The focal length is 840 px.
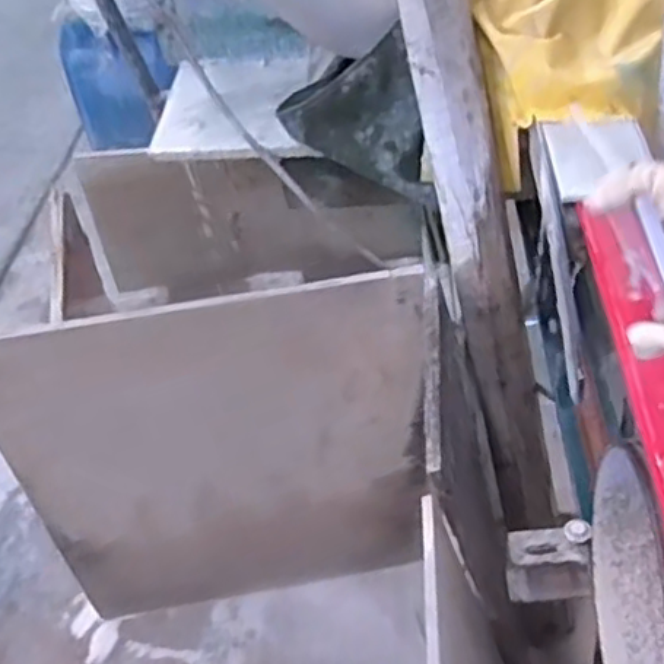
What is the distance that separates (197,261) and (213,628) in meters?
0.790

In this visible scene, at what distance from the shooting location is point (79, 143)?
7.904ft

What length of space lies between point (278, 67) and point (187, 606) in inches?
33.76

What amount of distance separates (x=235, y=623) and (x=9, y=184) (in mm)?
1479

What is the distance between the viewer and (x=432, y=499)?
814 millimetres

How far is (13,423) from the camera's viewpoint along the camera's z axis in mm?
1101

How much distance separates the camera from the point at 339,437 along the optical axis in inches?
46.14

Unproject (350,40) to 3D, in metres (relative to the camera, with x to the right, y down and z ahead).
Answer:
(0.027, -0.326, 0.985)

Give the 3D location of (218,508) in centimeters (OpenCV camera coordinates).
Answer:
(-16.3, 26.6, 127.5)

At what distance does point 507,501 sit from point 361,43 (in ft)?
2.002

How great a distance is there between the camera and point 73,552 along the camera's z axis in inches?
50.06

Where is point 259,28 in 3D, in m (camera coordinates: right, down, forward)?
(-0.092, -0.413, 1.224)

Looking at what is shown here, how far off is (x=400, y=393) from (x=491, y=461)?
0.154 m

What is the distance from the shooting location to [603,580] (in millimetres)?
782

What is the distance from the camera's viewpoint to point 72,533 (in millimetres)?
1245

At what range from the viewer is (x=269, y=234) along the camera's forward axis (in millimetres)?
1824

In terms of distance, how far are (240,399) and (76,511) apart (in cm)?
30.4

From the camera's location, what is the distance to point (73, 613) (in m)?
1.404
